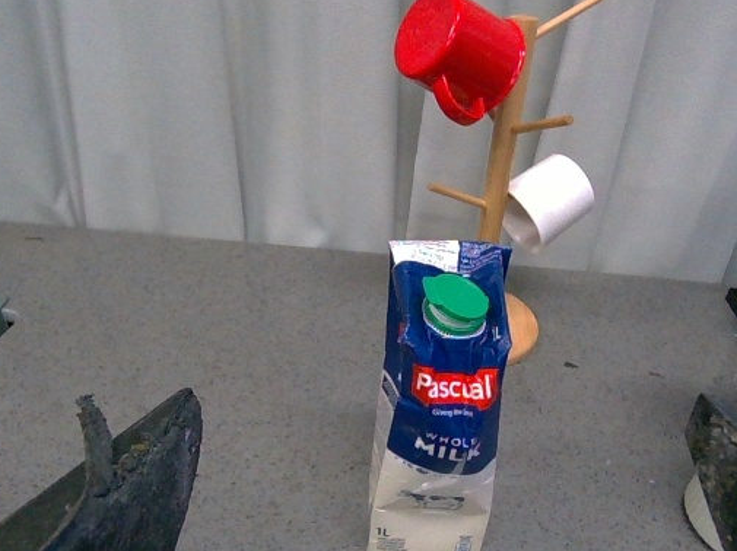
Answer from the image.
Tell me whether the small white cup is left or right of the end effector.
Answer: right
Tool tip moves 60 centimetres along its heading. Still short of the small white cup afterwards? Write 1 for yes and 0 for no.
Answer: 0
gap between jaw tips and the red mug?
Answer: 35.2 centimetres
